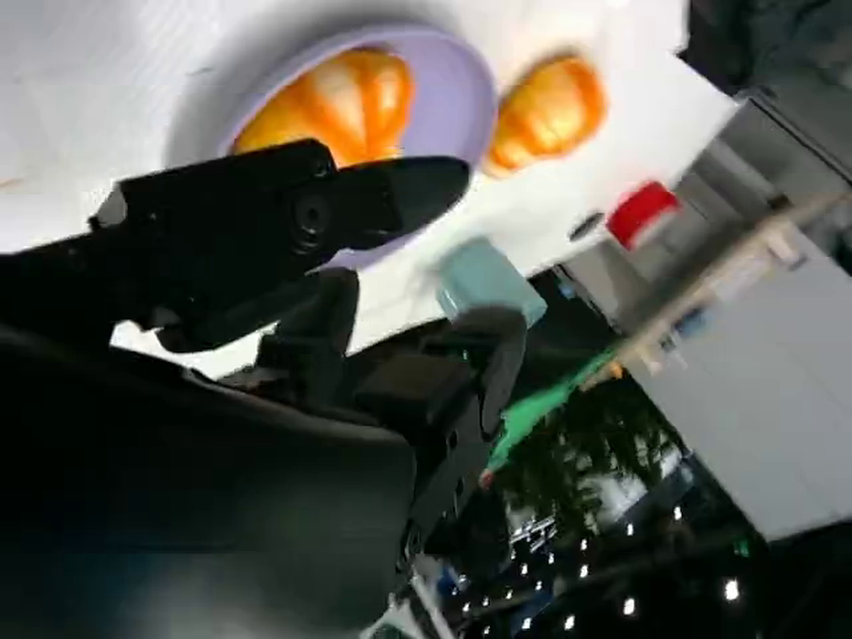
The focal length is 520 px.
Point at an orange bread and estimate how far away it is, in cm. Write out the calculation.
Pixel: (546, 109)
Endpoints: (525, 74), (553, 157)
Size in pixels = √((553 - 525)² + (157 - 74)²) = 88 px
Real size ≈ 6.1 cm
Distance = focal length · real size / size in pixels = 520 · 6.1 / 88 = 36.0 cm
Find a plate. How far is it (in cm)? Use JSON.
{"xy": [459, 93], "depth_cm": 31.2}
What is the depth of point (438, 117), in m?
0.327
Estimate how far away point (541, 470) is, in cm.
412.6
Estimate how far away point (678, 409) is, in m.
2.678
